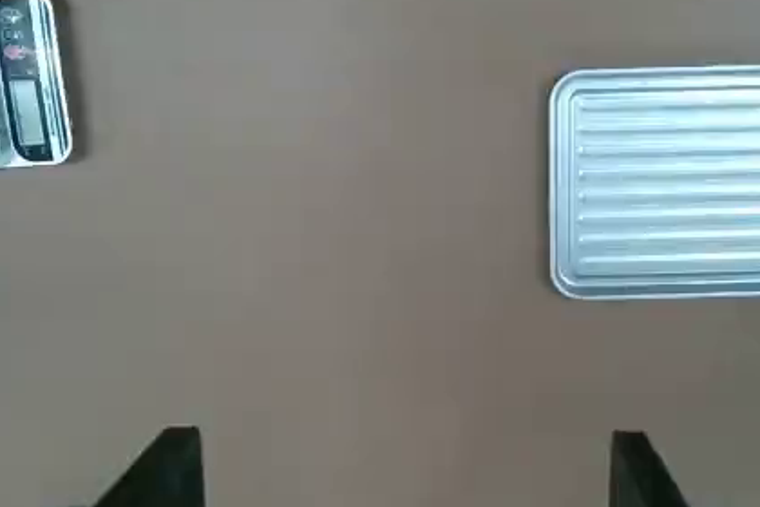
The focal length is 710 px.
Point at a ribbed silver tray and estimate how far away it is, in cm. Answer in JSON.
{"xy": [701, 181], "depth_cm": 60.7}
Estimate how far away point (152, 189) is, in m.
0.617
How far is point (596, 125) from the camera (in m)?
0.593
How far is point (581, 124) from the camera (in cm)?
59.2
